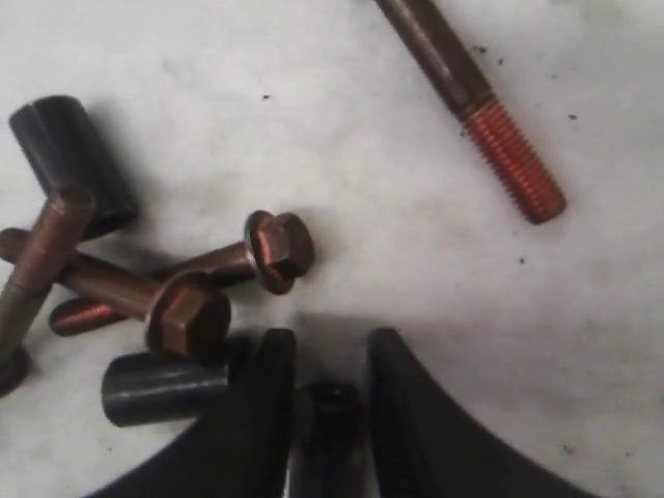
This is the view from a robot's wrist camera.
<question>is the black sleeve near <329, 408> closer than 40 mm to the camera</question>
<answer>nope</answer>
<question>Please determine how far apart the spot at <369, 326> and the spot at <406, 303> are. (in millimeters) A rough figure will do. Reply in plain English.</question>
<answer>Just about 10 mm.</answer>
<question>Need depth of the spot at <388, 467> from the camera. (in millimeters) A rough figure will do. Reply in plain English.</question>
<answer>It's about 94 mm away.</answer>
<question>Q: distance between the black sleeve near <329, 408> and the spot at <463, 25> (millimeters)? A rough figure will do. Reply in plain English.</question>
<answer>It comes to 83 mm.</answer>
<question>Could you check if the spot at <402, 273> is closer to the camera than 90 mm?</question>
<answer>nope</answer>
<question>For the log: distance between the spot at <388, 467> and the spot at <402, 273> (millimeters)? A rough figure will do. Reply in plain English.</question>
<answer>Close to 40 mm.</answer>
<question>What's the depth of the spot at <341, 444> in this frame (millimeters)? A rough figure will do. Reply in plain English.</question>
<answer>It's roughly 105 mm from the lens.</answer>
